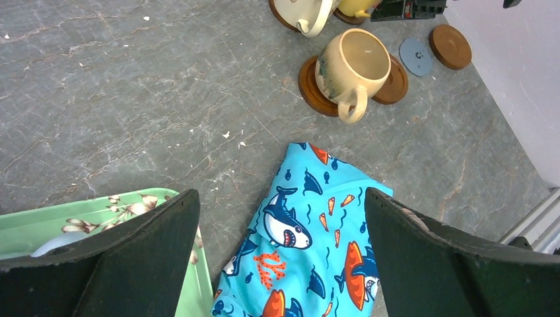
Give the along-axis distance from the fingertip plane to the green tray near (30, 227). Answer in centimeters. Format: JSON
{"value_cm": 5.0}
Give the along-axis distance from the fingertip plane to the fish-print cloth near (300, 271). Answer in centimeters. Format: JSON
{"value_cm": 3.1}
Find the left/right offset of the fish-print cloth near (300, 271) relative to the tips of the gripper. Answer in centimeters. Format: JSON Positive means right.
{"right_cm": 2.1}
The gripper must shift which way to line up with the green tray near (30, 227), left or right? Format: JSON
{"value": "left"}
